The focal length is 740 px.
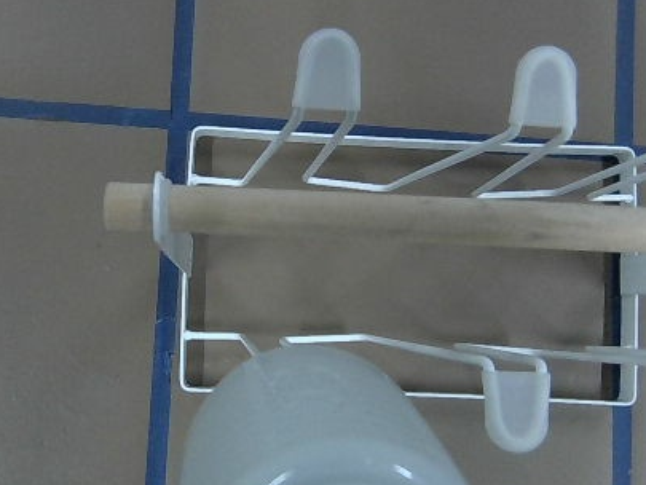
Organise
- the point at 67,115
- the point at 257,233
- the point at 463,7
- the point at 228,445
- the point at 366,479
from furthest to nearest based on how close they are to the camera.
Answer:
the point at 463,7, the point at 67,115, the point at 257,233, the point at 228,445, the point at 366,479

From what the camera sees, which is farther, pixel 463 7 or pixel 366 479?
pixel 463 7

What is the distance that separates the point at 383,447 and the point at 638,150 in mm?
319

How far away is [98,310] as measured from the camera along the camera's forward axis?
0.365m

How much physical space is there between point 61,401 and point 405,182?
20.4 cm

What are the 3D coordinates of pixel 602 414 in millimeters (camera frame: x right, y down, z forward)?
(143, 88, 386)

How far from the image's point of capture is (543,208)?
8.38 inches

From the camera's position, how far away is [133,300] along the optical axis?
0.367m

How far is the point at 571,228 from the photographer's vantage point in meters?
0.212

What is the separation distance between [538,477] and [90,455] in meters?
0.226

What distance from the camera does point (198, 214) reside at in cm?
20.1

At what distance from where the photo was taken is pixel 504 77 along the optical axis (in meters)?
0.401

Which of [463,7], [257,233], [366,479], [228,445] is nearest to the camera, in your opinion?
[366,479]

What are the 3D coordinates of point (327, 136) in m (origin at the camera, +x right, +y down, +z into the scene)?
(0.002, -0.054, 0.381)

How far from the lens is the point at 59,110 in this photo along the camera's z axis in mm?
374

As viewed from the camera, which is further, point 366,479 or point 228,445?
point 228,445

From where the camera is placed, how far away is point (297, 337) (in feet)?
1.223

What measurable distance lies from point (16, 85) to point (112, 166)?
0.064 metres

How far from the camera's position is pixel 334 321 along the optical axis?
0.376m

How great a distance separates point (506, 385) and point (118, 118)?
244mm

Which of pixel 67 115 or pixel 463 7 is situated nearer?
pixel 67 115

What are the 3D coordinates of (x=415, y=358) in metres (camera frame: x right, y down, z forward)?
(0.047, 0.059, 0.379)

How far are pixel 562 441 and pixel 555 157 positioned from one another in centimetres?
14.7
